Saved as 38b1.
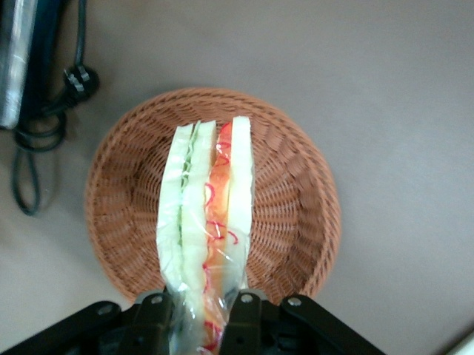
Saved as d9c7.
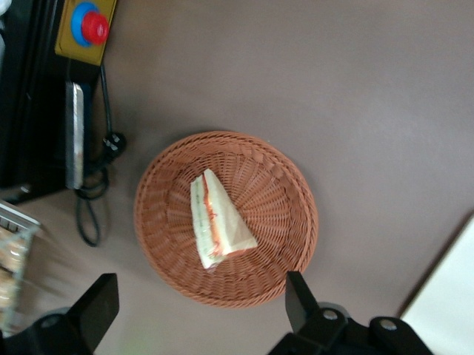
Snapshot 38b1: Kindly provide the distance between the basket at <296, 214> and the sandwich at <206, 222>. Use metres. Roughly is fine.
0.23 metres
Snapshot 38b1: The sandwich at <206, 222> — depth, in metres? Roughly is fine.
Depth: 0.14 metres.
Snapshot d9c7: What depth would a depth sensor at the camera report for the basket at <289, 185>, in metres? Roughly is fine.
It's about 0.44 metres away.
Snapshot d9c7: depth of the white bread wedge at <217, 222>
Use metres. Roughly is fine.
It's roughly 0.41 metres from the lens.
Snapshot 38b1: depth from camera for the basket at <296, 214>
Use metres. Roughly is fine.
I'd say 0.35 metres.
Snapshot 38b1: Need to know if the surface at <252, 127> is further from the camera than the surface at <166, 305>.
Yes
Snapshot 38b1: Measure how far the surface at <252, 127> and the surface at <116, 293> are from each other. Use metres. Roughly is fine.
My estimate is 0.32 metres.
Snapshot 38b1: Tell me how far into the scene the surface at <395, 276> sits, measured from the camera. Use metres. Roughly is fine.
Somewhere near 0.36 metres.
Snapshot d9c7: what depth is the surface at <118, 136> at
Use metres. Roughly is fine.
The depth is 0.48 metres.
